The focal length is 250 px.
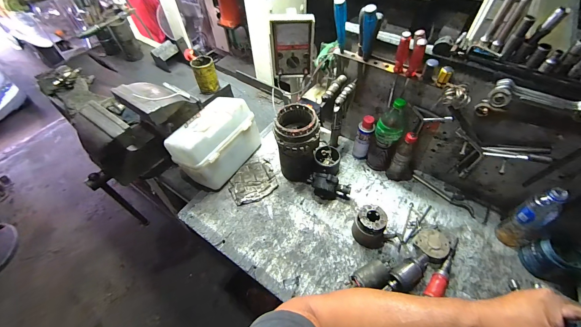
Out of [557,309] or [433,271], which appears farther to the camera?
[433,271]

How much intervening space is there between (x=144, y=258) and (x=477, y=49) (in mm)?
1765

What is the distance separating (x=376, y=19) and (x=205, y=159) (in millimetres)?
573

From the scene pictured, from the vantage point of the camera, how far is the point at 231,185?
0.845 metres

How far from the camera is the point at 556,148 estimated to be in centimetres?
55.0

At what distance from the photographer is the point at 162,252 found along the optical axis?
59.49 inches

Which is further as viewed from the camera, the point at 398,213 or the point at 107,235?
the point at 107,235

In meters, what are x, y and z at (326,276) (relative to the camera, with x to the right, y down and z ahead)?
(0.095, 0.298, 0.671)

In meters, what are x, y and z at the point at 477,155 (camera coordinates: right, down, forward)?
(0.478, -0.021, 0.645)

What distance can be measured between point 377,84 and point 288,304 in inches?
23.90

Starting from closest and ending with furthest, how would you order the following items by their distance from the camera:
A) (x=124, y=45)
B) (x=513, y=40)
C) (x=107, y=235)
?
1. (x=513, y=40)
2. (x=124, y=45)
3. (x=107, y=235)

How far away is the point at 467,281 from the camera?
650 millimetres

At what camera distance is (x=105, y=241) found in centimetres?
163.3

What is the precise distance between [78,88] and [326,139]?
48.29 inches

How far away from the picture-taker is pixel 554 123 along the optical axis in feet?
1.697

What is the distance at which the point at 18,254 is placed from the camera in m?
1.531

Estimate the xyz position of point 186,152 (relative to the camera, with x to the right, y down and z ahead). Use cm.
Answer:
(-29.7, -3.1, 72.4)

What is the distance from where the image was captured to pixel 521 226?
0.644 metres

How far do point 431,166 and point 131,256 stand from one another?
5.392 feet

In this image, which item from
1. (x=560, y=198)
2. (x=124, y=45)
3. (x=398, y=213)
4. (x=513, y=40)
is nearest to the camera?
(x=513, y=40)

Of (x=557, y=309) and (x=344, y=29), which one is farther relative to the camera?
(x=344, y=29)

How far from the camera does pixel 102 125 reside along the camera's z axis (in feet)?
2.318

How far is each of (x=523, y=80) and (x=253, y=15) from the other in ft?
3.207
